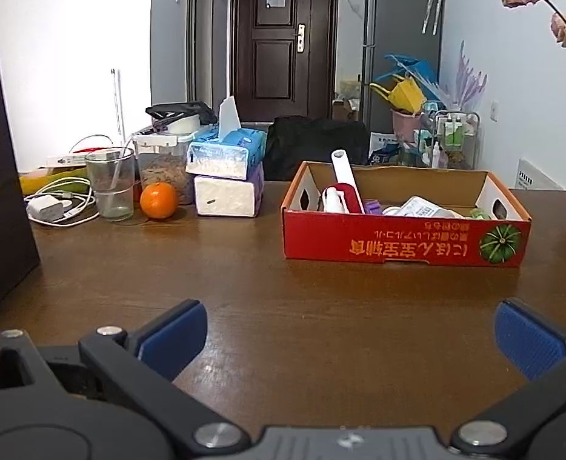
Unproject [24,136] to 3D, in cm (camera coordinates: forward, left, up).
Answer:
(300.8, 200.1, 65.6)

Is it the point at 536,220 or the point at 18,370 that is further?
the point at 536,220

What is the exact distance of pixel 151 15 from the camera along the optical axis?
8.689ft

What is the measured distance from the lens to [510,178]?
1757 millimetres

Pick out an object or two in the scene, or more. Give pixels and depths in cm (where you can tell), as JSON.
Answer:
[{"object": "glass", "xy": [111, 185]}, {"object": "white spray bottle", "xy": [334, 201]}, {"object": "red cardboard box", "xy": [403, 245], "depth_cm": 56.6}]

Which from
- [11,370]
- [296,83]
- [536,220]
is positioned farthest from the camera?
[296,83]

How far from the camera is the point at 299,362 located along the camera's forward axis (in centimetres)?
41.5

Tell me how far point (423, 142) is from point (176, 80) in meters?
1.99

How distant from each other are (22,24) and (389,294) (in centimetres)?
334.4

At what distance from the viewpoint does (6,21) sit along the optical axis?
2666mm

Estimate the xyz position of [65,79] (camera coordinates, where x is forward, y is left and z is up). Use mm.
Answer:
(2806, 1563, 1001)

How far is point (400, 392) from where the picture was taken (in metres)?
0.37

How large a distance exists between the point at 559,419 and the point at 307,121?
2062mm

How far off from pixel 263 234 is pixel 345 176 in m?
0.17

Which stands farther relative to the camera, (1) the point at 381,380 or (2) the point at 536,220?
(2) the point at 536,220

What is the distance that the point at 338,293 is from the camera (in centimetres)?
52.4

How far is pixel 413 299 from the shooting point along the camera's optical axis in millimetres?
503

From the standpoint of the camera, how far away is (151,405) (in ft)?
0.23
